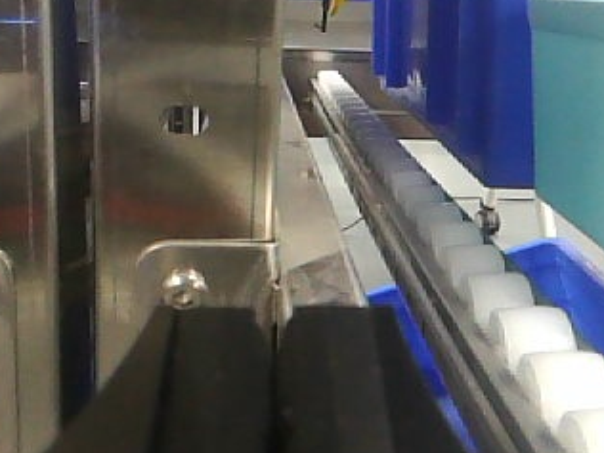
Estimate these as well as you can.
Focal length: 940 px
In this photo, of the spot at x=35, y=21 and the spot at x=304, y=444, the more distant one is the spot at x=35, y=21.
The distance from the camera to the spot at x=117, y=341 is 260 mm.
Going straight from the spot at x=218, y=289 to the spot at x=117, y=341 covers 35 mm.
The distance between the lens and the spot at x=43, y=262 is 247 mm.
In the real scene, the spot at x=43, y=262 and the spot at x=243, y=176 are separated by 57 mm, point to point.
